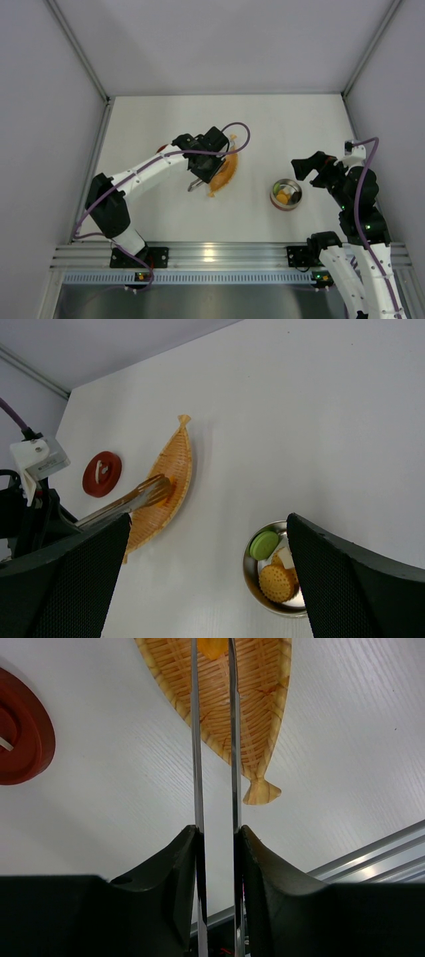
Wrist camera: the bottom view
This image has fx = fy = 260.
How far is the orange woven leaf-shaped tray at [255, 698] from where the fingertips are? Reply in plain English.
Measured at the fingertips, my distance to the orange woven leaf-shaped tray at [255, 698] is 11.8 centimeters.

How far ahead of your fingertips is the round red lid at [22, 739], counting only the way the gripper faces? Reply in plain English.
For the fingertips to be even with the round red lid at [22, 739], the arm must advance 11.4 centimeters.

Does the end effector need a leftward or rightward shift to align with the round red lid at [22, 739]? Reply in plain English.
For alignment with the round red lid at [22, 739], the direction of travel is left.

